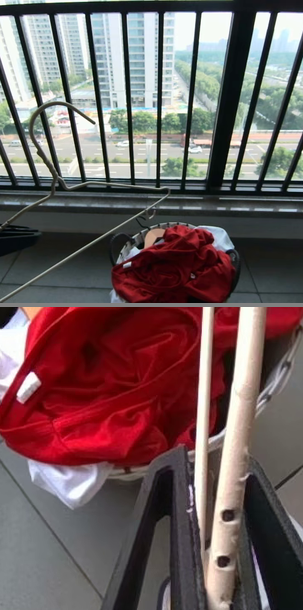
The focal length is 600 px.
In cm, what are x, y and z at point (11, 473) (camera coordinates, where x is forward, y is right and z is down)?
(94.0, -21.8, 2.4)

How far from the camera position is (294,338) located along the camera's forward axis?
0.645m

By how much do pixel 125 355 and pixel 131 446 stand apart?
9.4 cm

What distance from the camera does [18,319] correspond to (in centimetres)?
67.0

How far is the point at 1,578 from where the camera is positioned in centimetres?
89.0

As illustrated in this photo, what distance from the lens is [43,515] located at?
36.29 inches

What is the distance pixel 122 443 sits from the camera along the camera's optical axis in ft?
1.865

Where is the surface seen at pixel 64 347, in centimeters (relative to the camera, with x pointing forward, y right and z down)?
(58.5, -8.3, -10.6)

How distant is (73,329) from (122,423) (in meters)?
0.101

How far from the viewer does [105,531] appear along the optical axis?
920 mm

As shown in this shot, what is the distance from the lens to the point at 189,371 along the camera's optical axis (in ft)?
2.021

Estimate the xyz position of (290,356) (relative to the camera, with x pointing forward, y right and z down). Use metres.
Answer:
(0.643, 0.148, -0.108)

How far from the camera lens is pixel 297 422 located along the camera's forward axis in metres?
0.987

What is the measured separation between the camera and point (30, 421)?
1.931 ft
